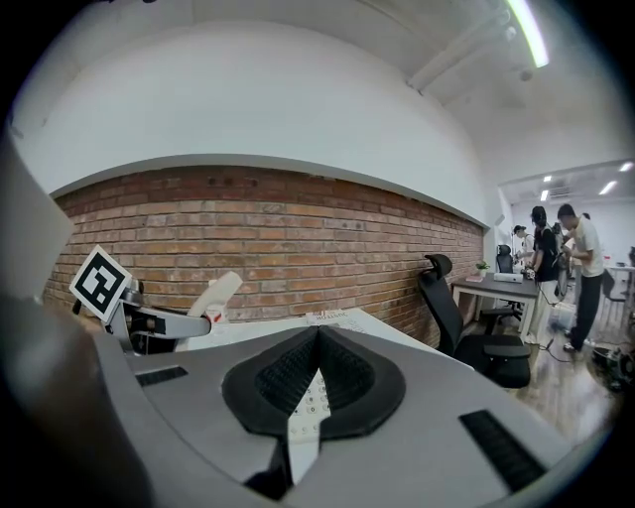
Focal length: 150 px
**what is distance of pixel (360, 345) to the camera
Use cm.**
Approximately 7.7 cm.

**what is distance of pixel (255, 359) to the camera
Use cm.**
I'd estimate 6.1 cm.

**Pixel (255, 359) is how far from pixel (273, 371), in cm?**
1.0 cm

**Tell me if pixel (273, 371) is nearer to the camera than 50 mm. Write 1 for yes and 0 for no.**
0

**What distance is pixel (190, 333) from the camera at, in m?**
The camera is 0.145 m from pixel (190, 333).

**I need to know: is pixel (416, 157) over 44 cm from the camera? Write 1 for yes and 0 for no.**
1

